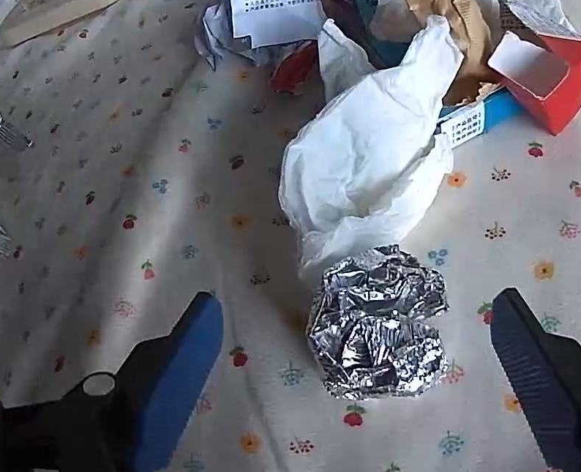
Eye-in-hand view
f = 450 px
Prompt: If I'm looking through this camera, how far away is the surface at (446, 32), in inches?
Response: about 5 inches

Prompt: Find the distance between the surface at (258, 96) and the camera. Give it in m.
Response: about 0.22 meters

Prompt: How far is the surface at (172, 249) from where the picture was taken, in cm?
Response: about 19 centimeters

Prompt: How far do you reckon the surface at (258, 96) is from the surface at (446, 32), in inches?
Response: about 4 inches

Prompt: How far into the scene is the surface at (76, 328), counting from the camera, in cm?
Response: about 18 centimeters

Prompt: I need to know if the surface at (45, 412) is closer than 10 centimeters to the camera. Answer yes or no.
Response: yes

